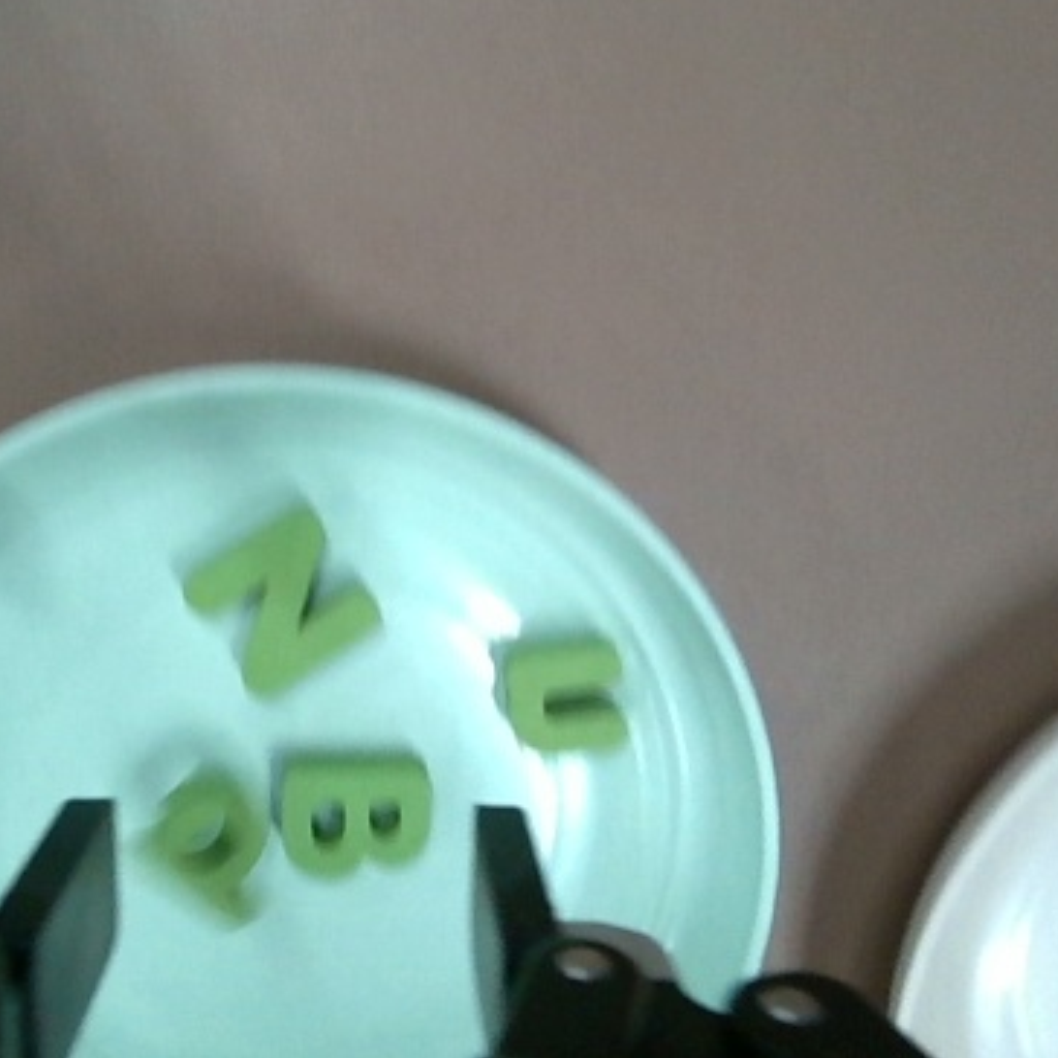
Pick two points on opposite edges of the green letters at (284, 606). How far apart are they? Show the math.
Actual size ≈ 3.0 cm
Edges: (239, 538), (323, 664)
Apparent size = √((323 − 239)² + (664 − 538)²) = 151 px
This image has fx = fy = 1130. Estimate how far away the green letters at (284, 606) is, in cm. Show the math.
Depth = focal length × actual size ÷ apparent size = 1130 × 3.0 ÷ 151 = 22.5 cm
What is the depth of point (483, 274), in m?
0.227
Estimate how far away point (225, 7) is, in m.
0.217
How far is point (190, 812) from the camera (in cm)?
23.0
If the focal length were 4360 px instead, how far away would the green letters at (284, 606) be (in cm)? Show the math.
Depth = focal length × actual size ÷ apparent size = 4360 × 3.0 ÷ 151 = 86.6 cm
